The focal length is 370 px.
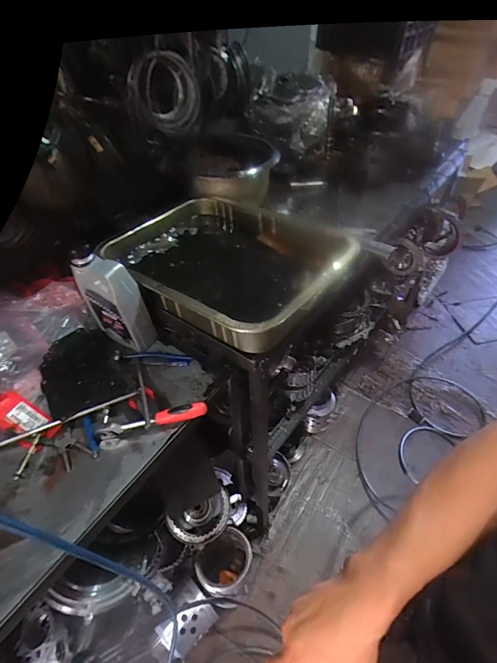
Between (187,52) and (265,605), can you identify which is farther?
(265,605)

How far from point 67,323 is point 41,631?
61.4cm

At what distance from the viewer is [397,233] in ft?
3.362

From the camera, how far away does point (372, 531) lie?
4.048 ft

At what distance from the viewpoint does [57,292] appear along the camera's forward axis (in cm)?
84.7

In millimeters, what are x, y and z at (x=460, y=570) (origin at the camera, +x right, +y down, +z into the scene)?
(185, 209, 327)

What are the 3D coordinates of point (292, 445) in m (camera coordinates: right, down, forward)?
(0.167, 0.431, 1.421)

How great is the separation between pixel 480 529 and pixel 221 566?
3.495 feet

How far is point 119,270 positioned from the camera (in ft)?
2.207

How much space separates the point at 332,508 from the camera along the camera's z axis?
128.6 centimetres

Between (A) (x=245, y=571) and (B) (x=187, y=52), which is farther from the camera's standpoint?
(A) (x=245, y=571)

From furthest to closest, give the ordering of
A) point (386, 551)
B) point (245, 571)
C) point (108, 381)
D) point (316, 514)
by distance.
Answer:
point (316, 514) > point (245, 571) > point (108, 381) > point (386, 551)

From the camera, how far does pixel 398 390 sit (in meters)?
1.549

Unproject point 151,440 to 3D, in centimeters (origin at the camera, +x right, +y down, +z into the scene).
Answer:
(-16.6, 18.6, 63.8)

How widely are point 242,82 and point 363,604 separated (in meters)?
1.313

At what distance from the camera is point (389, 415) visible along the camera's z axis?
148.6 centimetres

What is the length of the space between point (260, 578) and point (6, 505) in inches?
34.33

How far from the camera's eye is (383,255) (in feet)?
2.687

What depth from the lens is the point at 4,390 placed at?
723mm

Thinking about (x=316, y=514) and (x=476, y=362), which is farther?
(x=476, y=362)

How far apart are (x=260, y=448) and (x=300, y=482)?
48.8cm

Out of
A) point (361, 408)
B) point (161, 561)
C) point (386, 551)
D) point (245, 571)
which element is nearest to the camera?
point (386, 551)

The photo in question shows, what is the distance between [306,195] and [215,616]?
1.234 m
